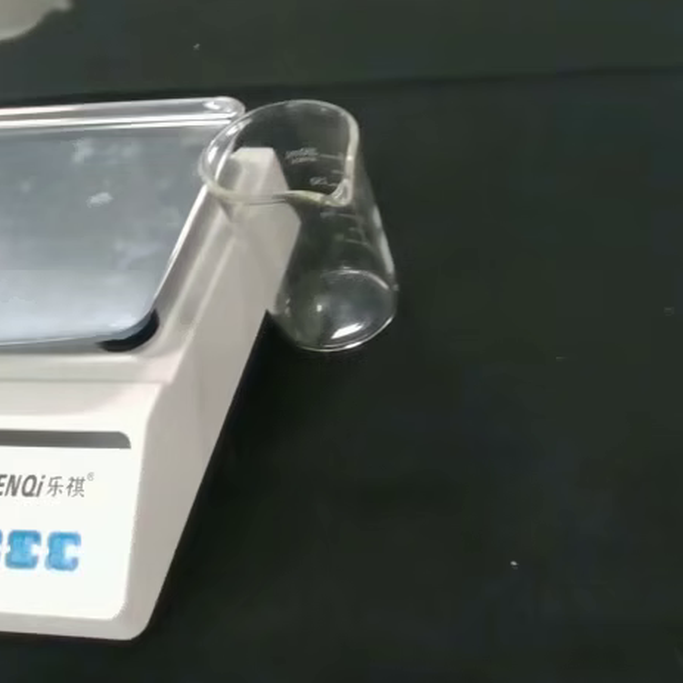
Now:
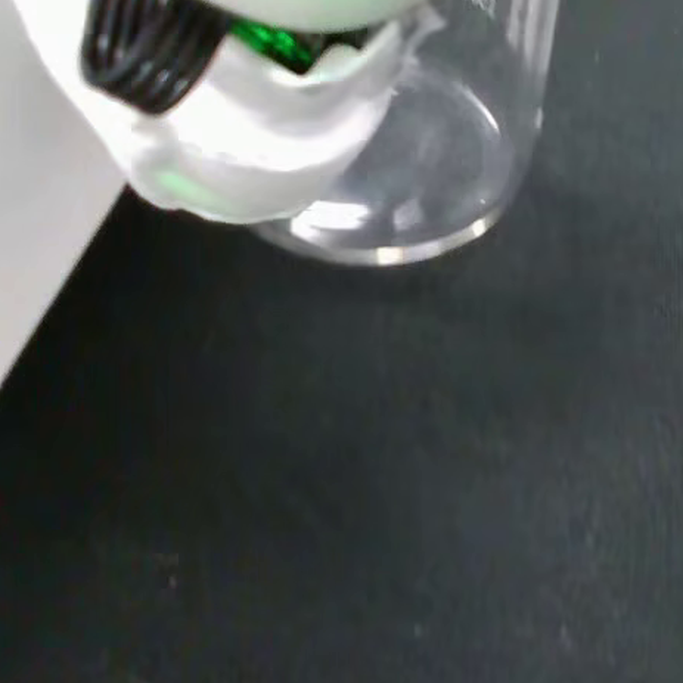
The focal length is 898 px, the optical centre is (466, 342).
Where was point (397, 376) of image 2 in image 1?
[354, 392]
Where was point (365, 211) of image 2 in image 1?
[340, 334]
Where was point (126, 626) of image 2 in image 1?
[275, 478]
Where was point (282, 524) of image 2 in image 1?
[319, 444]
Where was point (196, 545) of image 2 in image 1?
[293, 454]
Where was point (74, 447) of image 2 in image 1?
[252, 432]
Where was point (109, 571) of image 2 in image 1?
[268, 465]
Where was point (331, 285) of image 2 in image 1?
[329, 364]
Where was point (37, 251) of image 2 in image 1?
[231, 372]
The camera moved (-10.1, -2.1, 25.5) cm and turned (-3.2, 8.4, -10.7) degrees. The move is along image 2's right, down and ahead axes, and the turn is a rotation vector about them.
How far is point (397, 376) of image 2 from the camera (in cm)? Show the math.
In image 1: (354, 392)
Lens distortion: small
With the camera's turn undone = (354, 392) rotated by (3.2, -8.4, 10.7) degrees = (215, 308)
Disparity in x = 215 - 397 = -182 px
Pixels from centre = 215 - 466 = -251 px
Depth = (focal length * move right - pixels from centre * move ahead) / disparity = (898 * (-10.1) - (-251) * 25.5) / (-182) = (-9069.8 - (-6400.5)) / (-182) = -2669.3 / (-182) = 14.7 cm
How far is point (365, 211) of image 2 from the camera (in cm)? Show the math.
In image 1: (340, 334)
Lens distortion: small
With the camera's turn undone = (340, 334) rotated by (3.2, -8.4, 10.7) degrees = (211, 246)
Disparity in x = 211 - 365 = -154 px
Pixels from centre = 211 - 466 = -255 px
Depth = (focal length * move right - pixels from centre * move ahead) / disparity = (898 * (-10.1) - (-255) * 25.5) / (-154) = (-9069.8 - (-6502.5)) / (-154) = -2567.3 / (-154) = 16.7 cm
